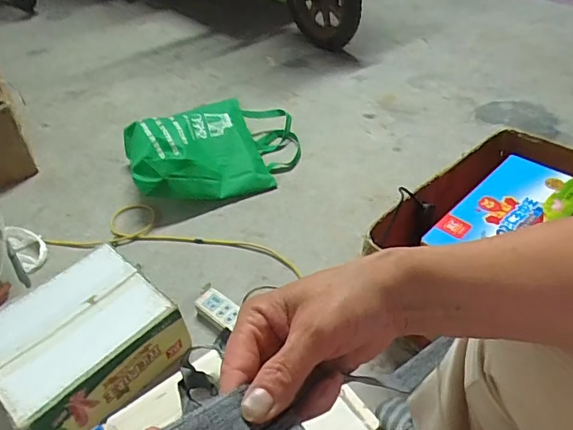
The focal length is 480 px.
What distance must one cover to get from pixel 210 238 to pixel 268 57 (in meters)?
0.973

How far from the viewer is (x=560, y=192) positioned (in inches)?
31.37

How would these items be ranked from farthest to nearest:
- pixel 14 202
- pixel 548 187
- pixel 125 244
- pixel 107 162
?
pixel 107 162 → pixel 14 202 → pixel 125 244 → pixel 548 187

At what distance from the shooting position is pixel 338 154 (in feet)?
4.247

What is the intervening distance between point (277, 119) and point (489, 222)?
2.489ft

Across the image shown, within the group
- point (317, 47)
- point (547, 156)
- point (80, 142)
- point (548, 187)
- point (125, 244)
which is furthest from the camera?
point (317, 47)

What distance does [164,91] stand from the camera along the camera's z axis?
173.4 centimetres

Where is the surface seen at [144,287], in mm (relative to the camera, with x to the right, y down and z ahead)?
(-261, 134, 881)

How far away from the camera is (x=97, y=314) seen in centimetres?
85.2

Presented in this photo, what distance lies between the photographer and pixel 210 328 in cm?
94.2

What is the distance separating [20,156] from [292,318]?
1.323 metres

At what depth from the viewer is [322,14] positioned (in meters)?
1.841

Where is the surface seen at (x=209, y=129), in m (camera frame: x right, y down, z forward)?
(-0.207, -0.229, 1.290)

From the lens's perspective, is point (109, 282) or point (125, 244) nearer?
point (109, 282)

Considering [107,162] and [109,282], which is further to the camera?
[107,162]

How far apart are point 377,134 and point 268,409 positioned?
1188mm

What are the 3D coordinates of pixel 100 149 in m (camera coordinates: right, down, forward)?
(-0.556, -0.196, 1.431)

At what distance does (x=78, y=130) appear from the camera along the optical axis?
5.335ft

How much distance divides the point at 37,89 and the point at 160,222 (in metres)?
1.051

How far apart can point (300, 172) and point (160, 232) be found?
15.35 inches

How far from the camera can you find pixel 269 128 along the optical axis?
1.404m

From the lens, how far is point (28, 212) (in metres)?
1.236

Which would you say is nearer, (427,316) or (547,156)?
(427,316)
